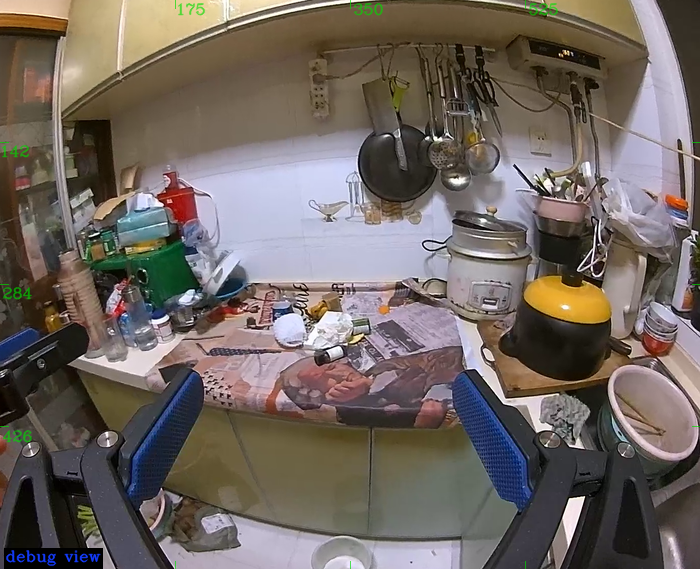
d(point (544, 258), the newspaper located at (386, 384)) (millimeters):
638
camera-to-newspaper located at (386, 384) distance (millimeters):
622
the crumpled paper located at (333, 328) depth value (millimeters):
746
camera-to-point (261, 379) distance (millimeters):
657
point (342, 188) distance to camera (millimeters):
982
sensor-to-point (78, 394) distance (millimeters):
856
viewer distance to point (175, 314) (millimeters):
829
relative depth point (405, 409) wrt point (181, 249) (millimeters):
-396
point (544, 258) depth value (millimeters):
833
